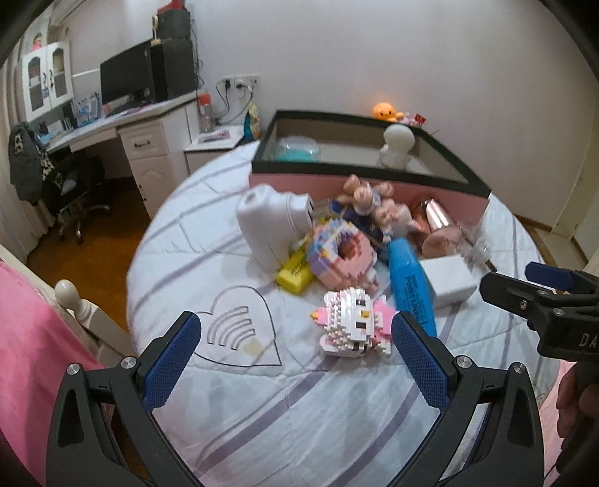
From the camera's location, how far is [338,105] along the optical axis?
4.022 feet

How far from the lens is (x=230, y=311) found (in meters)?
0.153

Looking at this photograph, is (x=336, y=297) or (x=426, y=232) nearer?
(x=336, y=297)

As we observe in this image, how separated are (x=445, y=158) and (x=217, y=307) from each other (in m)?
0.374

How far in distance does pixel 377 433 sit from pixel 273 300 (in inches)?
4.52

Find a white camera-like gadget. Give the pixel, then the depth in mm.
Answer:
[275,225], 164 mm

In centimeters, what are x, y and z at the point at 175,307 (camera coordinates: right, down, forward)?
(-8.8, 4.5, 15.2)

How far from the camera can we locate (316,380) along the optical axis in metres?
0.121

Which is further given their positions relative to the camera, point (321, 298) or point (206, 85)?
point (206, 85)

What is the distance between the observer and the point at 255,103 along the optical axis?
1.251m

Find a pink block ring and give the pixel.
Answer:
[343,257]

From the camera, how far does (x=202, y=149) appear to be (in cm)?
110.3

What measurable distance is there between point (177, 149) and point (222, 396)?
49.42 inches

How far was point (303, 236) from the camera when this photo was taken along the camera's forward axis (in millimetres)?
170

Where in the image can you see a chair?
[71, 187]

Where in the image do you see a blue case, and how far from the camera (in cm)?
(412, 285), 15.0 cm

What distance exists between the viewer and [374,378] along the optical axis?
120 mm

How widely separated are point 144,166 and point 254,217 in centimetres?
122.9

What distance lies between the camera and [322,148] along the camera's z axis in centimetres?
36.6

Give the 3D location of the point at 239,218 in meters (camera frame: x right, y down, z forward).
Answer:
(-0.041, -0.020, 0.167)

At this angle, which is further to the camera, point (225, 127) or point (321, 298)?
point (225, 127)
